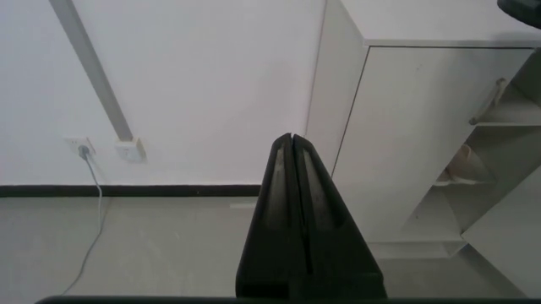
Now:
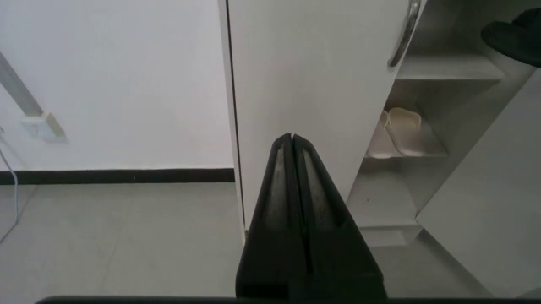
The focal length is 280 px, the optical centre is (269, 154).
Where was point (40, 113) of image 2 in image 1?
[131, 138]
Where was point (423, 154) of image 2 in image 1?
[475, 182]
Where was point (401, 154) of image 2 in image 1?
[456, 182]
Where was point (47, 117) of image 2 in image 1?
[137, 142]
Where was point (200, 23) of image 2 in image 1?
[288, 69]
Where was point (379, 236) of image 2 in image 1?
[422, 248]
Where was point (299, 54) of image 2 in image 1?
[406, 120]
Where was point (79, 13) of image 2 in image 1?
[186, 61]
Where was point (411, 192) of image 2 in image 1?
[454, 211]
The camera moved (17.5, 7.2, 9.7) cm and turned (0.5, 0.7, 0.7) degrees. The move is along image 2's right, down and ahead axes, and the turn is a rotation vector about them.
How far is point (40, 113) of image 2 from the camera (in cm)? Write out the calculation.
In image 1: (131, 138)
Lens distortion: small
Corrected for the turn = (131, 138) rotated by (-0.5, -0.7, -0.7) degrees = (127, 142)
Parallax in x = 127 − 40 = 87 px
Pixels from centre = 127 − 269 = -142 px
Depth = (focal length × move right − pixels from centre × move ahead) / parallax = (280 × 17.5 − (-142) × 9.7) / 87 = (4900 − (-1377.4)) / 87 = 6277.4 / 87 = 72.2 cm
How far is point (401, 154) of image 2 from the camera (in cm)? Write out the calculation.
In image 1: (456, 182)
Lens distortion: small
Corrected for the turn = (456, 182) rotated by (-0.5, -0.7, -0.7) degrees = (452, 182)
Parallax in x = 452 − 401 = 51 px
Pixels from centre = 452 − 269 = 183 px
Depth = (focal length × move right − pixels from centre × move ahead) / parallax = (280 × 17.5 − 183 × 9.7) / 51 = (4900 − 1775.1) / 51 = 3124.9 / 51 = 61.3 cm
